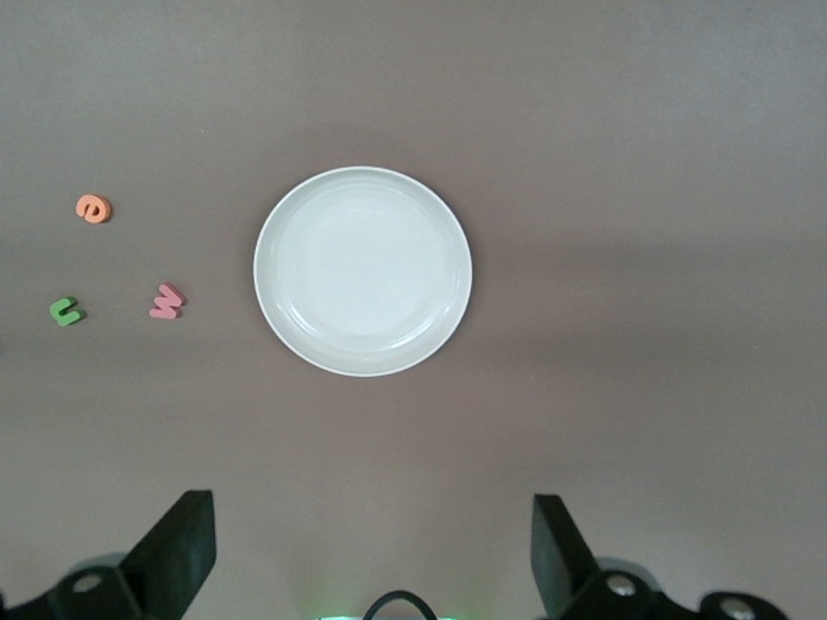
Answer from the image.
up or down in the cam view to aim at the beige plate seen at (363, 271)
Up.
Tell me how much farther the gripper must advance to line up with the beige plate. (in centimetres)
Roughly 35.9 cm.
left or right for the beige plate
Left.
